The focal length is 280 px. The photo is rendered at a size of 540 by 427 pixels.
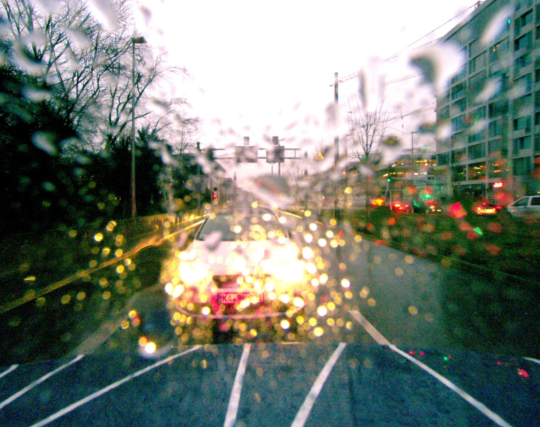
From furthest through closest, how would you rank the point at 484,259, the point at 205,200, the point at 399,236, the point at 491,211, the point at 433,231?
the point at 205,200
the point at 491,211
the point at 433,231
the point at 399,236
the point at 484,259

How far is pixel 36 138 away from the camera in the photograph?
736 centimetres

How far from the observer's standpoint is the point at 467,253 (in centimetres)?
780

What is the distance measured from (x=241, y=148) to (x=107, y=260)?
22337mm

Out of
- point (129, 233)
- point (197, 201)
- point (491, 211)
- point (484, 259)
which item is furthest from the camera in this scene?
point (197, 201)

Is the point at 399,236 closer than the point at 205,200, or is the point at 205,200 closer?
the point at 399,236

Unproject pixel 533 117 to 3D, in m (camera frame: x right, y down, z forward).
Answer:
(34.67, -12.85, 39.52)

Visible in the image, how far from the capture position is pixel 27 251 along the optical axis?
5.44 meters

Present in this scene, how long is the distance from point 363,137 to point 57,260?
13908 mm

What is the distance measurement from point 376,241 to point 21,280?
9.92m

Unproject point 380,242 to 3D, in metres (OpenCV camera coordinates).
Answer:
(3.67, 0.96, 9.83)

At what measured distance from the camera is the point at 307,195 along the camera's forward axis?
95.3 ft

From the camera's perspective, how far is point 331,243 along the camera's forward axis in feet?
35.1

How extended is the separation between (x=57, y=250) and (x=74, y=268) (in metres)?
0.63

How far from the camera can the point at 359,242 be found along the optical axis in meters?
10.6

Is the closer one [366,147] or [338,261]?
[338,261]

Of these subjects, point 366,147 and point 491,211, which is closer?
point 366,147

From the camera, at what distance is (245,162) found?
28718 mm

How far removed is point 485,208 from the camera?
2522 centimetres

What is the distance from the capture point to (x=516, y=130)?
42.3 meters

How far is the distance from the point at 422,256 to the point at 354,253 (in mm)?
1756

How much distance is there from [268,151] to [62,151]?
21.1m

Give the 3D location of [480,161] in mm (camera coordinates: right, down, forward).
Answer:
(35986, -9113, 50859)
